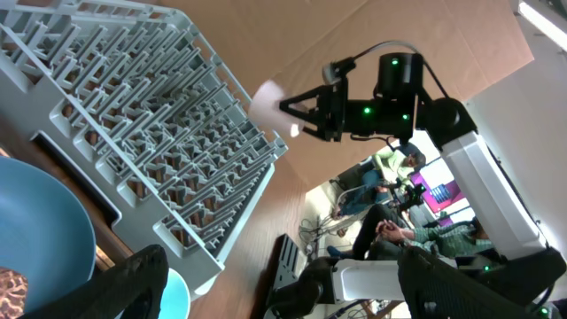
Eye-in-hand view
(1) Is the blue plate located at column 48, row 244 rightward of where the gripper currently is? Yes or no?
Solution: No.
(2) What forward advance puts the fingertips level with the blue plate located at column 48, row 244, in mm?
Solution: 177
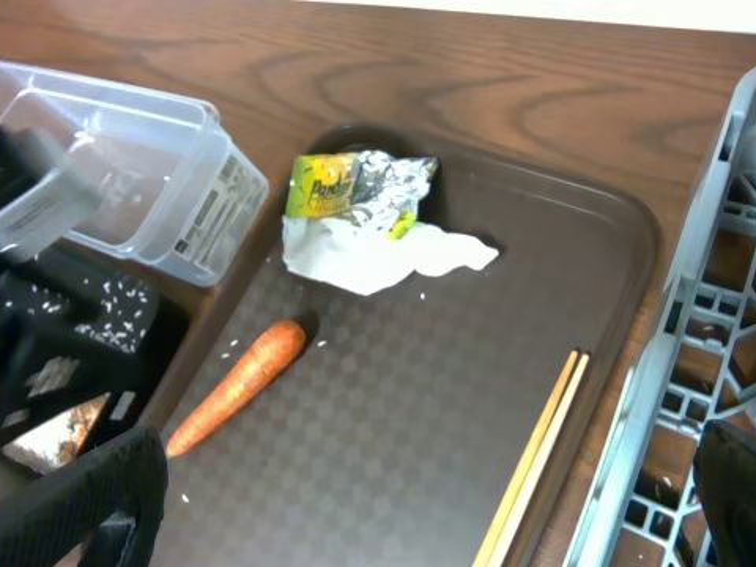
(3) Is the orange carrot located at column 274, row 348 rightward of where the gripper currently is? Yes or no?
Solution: No.
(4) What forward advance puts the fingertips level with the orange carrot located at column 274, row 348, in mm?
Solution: 247
